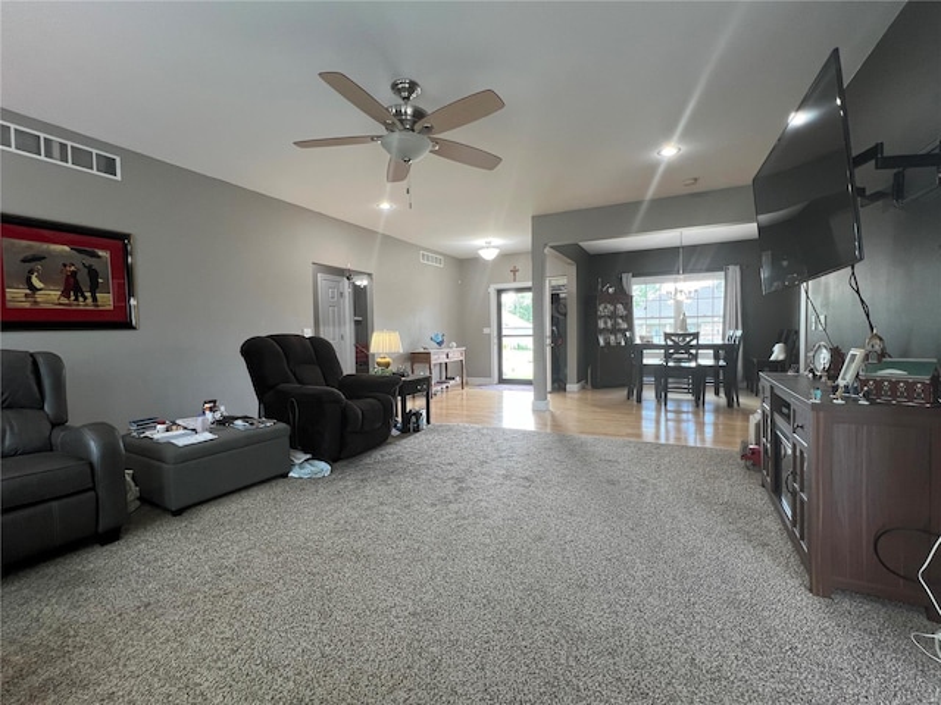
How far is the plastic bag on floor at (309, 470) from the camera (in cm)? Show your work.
Edges: (290, 469), (331, 469)
Real size ≈ 31.0 cm
Apparent size = 331 − 290 = 41 px
Focal length ≈ 430 px
Depth = focal length × real size / apparent size = 430 × 31.0 / 41 = 325.1 cm
